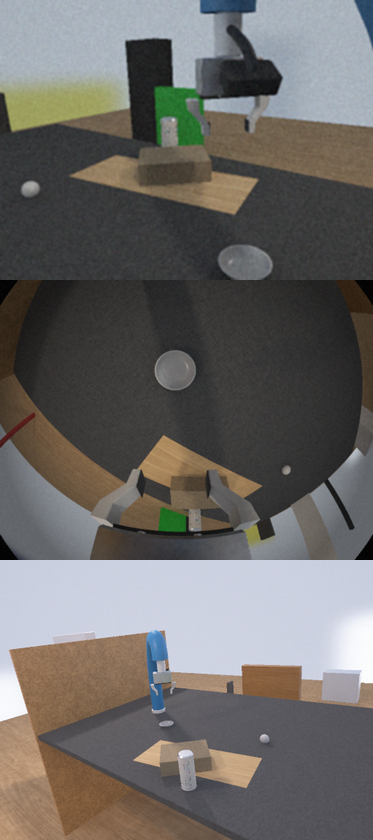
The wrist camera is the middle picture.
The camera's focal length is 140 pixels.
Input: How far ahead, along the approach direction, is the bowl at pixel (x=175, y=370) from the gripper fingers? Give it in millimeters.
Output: 204 millimeters.
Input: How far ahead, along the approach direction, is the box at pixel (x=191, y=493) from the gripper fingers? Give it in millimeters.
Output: 147 millimeters.
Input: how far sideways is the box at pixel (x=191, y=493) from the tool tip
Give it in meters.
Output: 0.032 meters to the right.
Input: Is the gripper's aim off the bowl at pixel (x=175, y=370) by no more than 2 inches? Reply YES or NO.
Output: NO.
